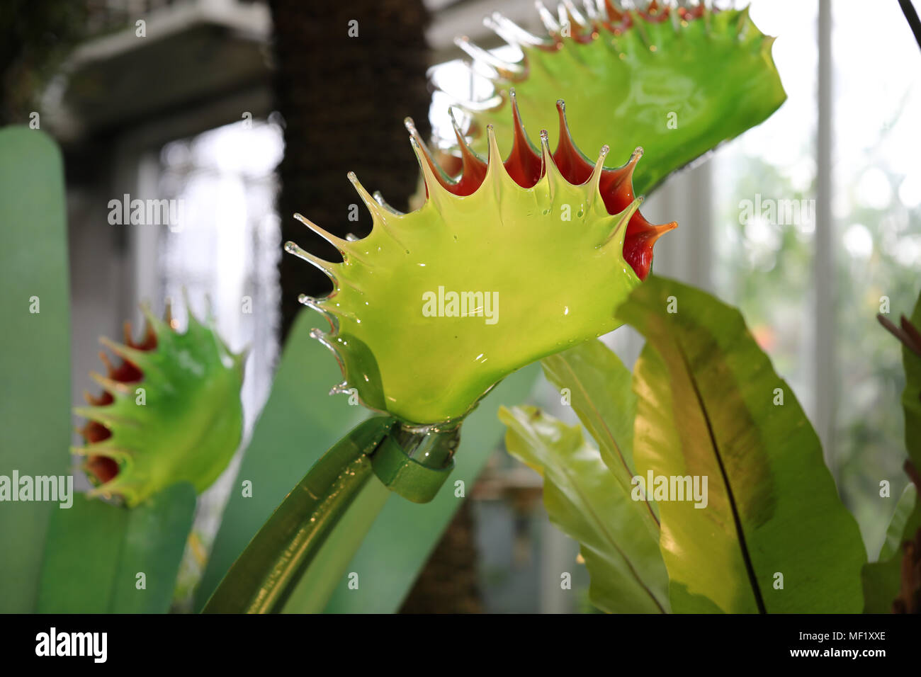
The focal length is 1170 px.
How far back from the lens is the glass venus flytrap sculpture @ (436, 345)?
Roughly 88.4 centimetres.
